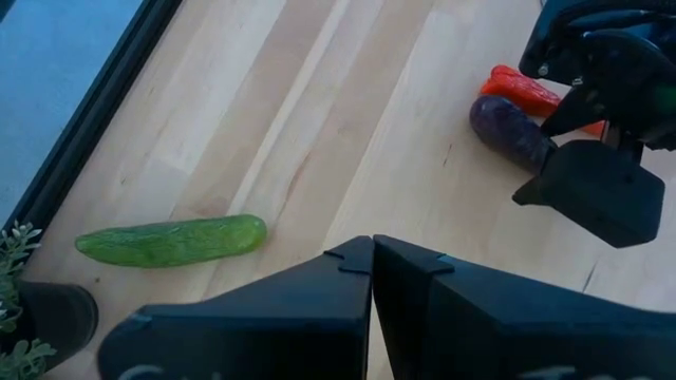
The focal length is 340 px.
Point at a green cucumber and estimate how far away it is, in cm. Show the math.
Location: (169, 242)
Edges: (82, 253), (266, 234)
Size in the image = sqrt((266 - 82)^2 + (253 - 234)^2) = 185 px
Actual size ≈ 15.9 cm
Depth = focal length * actual size / size in the image = 340 * 15.9 / 185 = 29.2 cm
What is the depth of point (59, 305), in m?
0.265
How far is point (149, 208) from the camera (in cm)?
32.5
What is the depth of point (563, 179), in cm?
19.1
